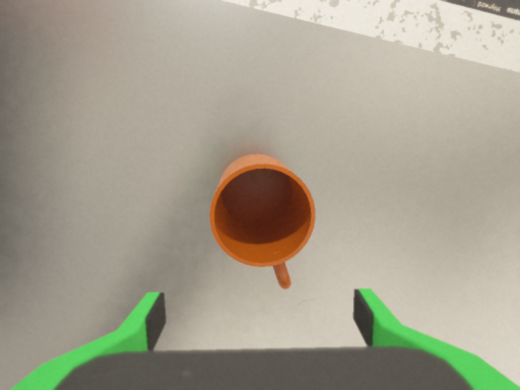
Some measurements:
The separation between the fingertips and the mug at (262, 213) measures 20 cm.
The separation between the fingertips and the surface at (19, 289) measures 31 cm.
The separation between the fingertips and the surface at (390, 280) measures 26 cm.
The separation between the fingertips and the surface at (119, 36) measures 27 cm.
